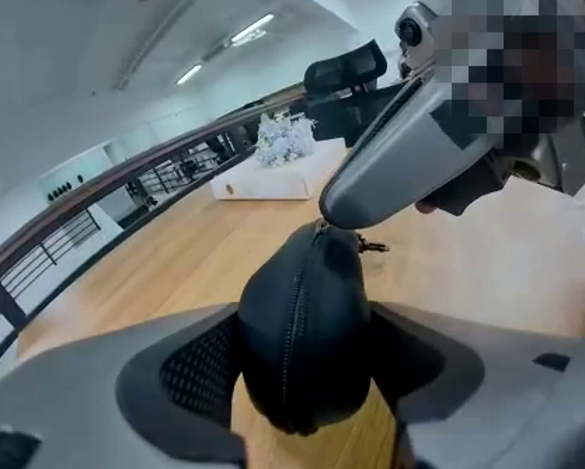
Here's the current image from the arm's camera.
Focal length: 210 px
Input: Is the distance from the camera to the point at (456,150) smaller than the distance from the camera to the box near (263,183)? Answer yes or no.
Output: yes
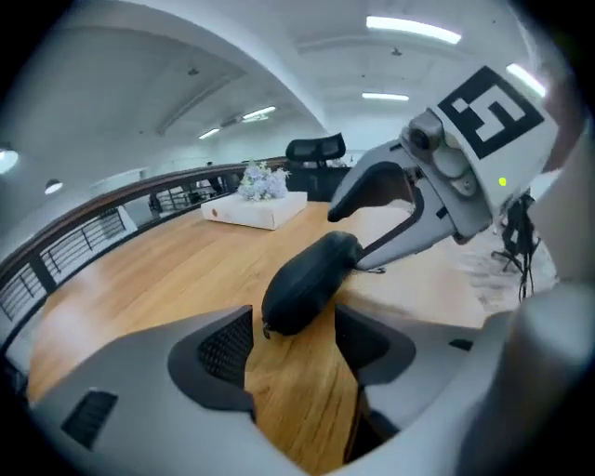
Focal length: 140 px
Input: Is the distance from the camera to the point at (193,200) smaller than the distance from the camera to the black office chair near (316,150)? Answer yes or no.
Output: no
